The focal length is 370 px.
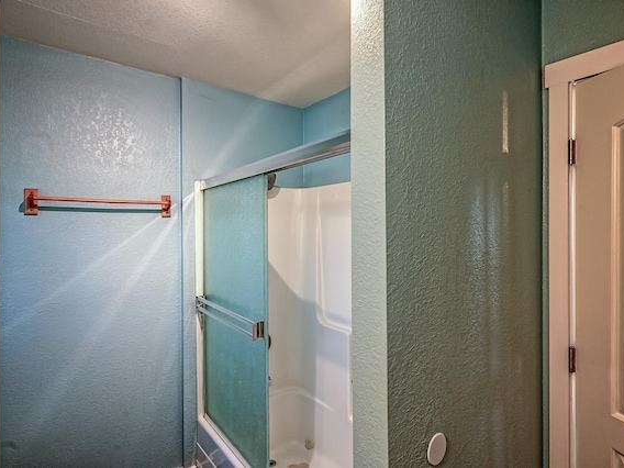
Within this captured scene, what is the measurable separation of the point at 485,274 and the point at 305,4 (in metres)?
1.27

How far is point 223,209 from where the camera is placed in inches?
77.3

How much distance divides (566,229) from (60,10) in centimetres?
215

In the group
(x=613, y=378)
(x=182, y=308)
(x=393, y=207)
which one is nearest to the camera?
(x=393, y=207)

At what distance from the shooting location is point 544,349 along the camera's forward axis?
1258 millimetres

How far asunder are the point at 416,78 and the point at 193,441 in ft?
7.56

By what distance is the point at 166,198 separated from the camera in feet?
7.10

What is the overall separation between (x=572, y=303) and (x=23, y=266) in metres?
2.35

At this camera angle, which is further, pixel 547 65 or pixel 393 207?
pixel 547 65

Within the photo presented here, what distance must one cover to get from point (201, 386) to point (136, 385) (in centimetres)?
35

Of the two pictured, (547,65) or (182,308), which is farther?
(182,308)

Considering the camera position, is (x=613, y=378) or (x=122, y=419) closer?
(x=613, y=378)

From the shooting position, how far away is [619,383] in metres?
1.07

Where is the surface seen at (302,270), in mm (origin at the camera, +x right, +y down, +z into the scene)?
(-63, 258, 2569)

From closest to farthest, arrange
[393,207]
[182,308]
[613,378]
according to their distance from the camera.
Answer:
[393,207] < [613,378] < [182,308]

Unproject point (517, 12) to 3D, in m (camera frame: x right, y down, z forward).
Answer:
(0.68, -0.73, 1.20)

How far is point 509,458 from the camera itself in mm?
1165

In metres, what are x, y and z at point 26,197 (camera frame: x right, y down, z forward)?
(-1.38, -0.18, 1.82)

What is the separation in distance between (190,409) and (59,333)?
2.76 feet

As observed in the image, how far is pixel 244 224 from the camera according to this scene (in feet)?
5.71

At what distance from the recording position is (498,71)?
1129 mm

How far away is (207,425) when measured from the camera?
82.6 inches

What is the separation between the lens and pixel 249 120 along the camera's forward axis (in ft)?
8.22
